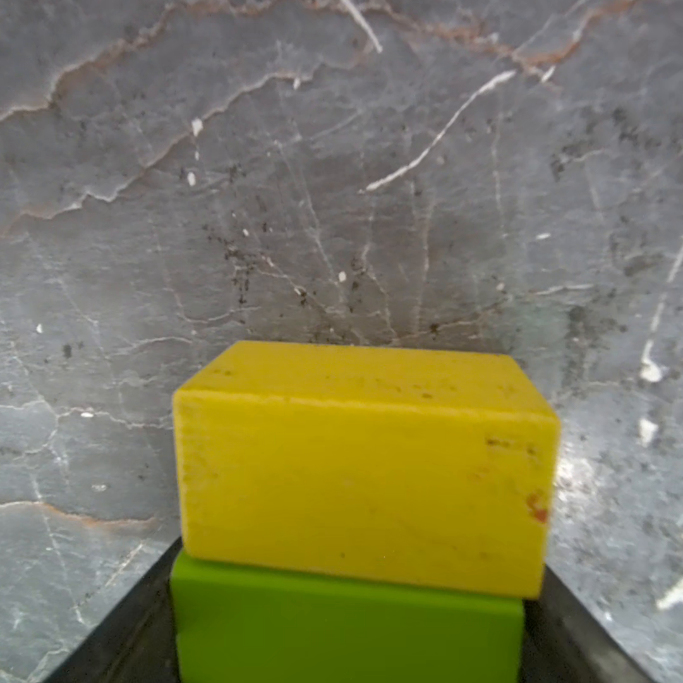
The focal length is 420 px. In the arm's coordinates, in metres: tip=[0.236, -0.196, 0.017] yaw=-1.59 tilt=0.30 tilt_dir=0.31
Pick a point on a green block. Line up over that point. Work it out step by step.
Green block: at (288, 642)
Spot straight below the gripper: (344, 561)
Offset right in the image ≈ -0.007 m
Offset up in the image ≈ 0.005 m (measured in the arm's xy plane; from this camera angle, the point appears below the landing spot)
Image right, in the arm's axes = (cos(yaw), sin(yaw)) = (cos(-1.59), sin(-1.59)) = (-0.019, -1.000)
Image up, in the arm's axes = (-sin(yaw), cos(yaw)) = (1.000, -0.019)
Move = offset right × image right + offset up × image up = -0.007 × (-0.019, -1.000) + 0.005 × (1.000, -0.019) = (0.005, 0.007) m
Goal = tip + move = (0.236, -0.196) + (0.005, 0.007) = (0.241, -0.189) m
Length of the move = √(0.005² + 0.007²) = 0.009 m
Already lined up (within 0.02 m)? 0.009 < 0.02, so yes
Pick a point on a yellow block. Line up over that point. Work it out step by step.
Yellow block: at (364, 460)
Spot straight below the gripper: (344, 561)
Offset right in the image ≈ 0.005 m
Offset up in the image ≈ 0.036 m
Image right, in the arm's axes = (cos(yaw), sin(yaw)) = (cos(-1.59), sin(-1.59)) = (-0.019, -1.000)
Image up, in the arm's axes = (-sin(yaw), cos(yaw)) = (1.000, -0.019)
Move = offset right × image right + offset up × image up = 0.005 × (-0.019, -1.000) + 0.036 × (1.000, -0.019) = (0.036, -0.006) m
Goal = tip + move = (0.236, -0.196) + (0.036, -0.006) = (0.272, -0.202) m
Length of the move = √(0.036² + (-0.006)²) = 0.036 m
Already lined up (within 0.02 m)? 0.036 ≥ 0.02, so no
